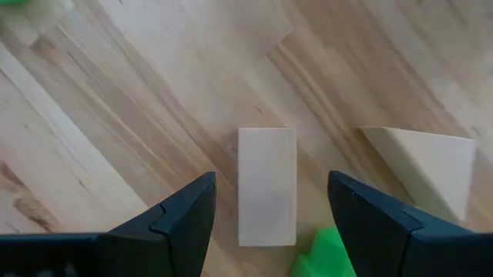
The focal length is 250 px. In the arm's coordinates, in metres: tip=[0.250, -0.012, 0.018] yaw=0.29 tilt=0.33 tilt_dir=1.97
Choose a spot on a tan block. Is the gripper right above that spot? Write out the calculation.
Tan block: at (267, 185)
Spot straight below the gripper: (271, 169)
Error right in the picture: about -0.002 m
Error up in the picture: about -0.009 m
Picture right, in the arm's axes = (cos(yaw), sin(yaw)) = (cos(0.29), sin(0.29)) = (0.958, 0.286)
Picture up, in the arm's axes = (-sin(yaw), cos(yaw)) = (-0.286, 0.958)
Move = error right * picture right + error up * picture up = -0.002 * (0.958, 0.286) + (-0.009) * (-0.286, 0.958) = (0.001, -0.009) m
Goal = tip + move = (0.250, -0.012) + (0.001, -0.009) = (0.251, -0.021) m
Length of the move = sqrt(0.001^2 + (-0.009)^2) = 0.009 m
Lined up (within 0.02 m)? 0.009 < 0.02, so yes
